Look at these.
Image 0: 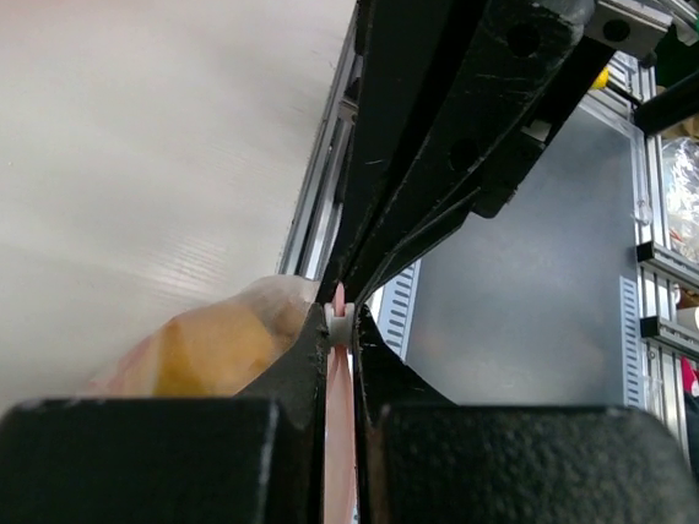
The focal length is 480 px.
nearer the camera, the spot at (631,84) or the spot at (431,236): The spot at (431,236).
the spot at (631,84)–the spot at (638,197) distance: 10.1 in.
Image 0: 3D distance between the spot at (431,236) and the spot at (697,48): 51.4 in.
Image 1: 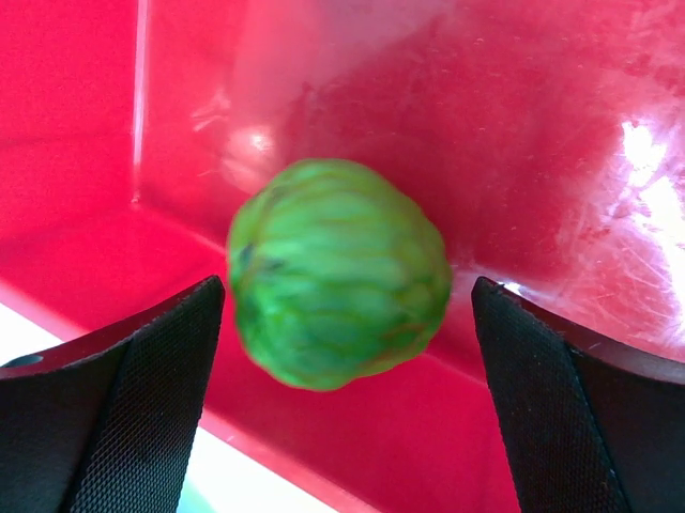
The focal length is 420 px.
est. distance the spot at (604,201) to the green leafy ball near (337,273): 3.7 in.
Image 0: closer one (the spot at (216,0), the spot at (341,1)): The spot at (216,0).
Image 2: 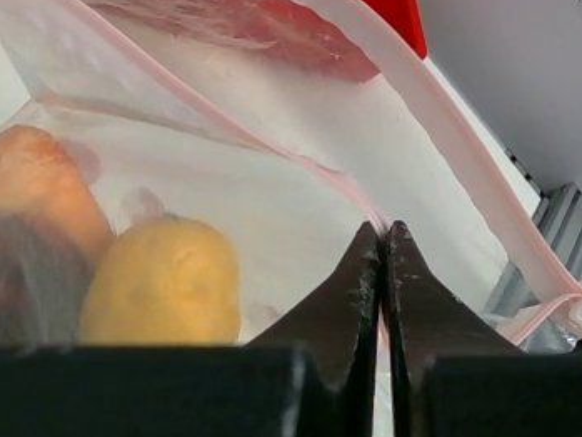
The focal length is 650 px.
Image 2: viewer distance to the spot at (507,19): 28.4 in.
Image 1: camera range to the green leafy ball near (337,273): 4.6 in.
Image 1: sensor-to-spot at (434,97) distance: 5.7 in.
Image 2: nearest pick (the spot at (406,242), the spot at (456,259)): The spot at (406,242).
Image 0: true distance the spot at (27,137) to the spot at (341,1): 16.5 in.
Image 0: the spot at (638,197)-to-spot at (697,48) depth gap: 12.3 in.
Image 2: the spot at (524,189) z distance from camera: 29.3 in.
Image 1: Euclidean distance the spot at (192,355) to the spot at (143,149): 4.8 in.
